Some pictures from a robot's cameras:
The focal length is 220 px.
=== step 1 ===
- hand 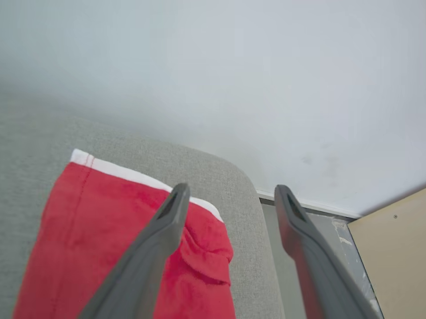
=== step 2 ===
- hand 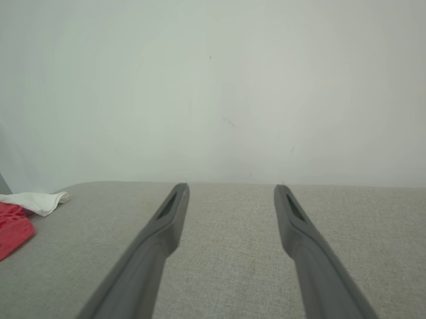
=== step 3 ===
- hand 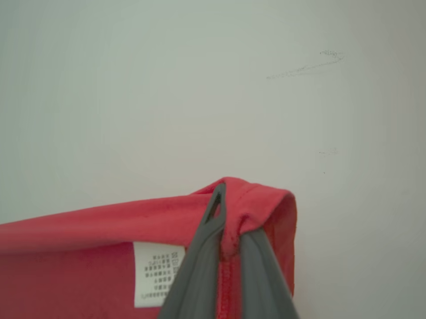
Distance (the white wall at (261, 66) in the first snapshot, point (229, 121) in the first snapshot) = 14.4 cm
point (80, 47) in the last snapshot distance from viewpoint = 39.8 cm
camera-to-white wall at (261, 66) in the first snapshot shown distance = 38.4 cm
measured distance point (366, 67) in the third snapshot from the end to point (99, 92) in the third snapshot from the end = 50.9 cm
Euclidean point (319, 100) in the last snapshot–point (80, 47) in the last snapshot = 41.4 cm
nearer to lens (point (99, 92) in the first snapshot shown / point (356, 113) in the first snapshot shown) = point (99, 92) in the first snapshot shown
